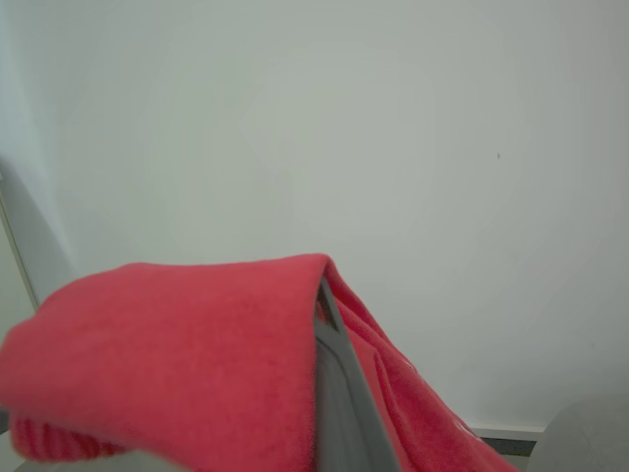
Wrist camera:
**Checking: how far is the point at (504, 193) from my camera right now, in inches?**
21

**Judging from the image, how far is the point at (612, 276) from the point at (208, 160), in inches?**
30

**In this picture, how far from the camera is the point at (467, 332), in inches?**
23

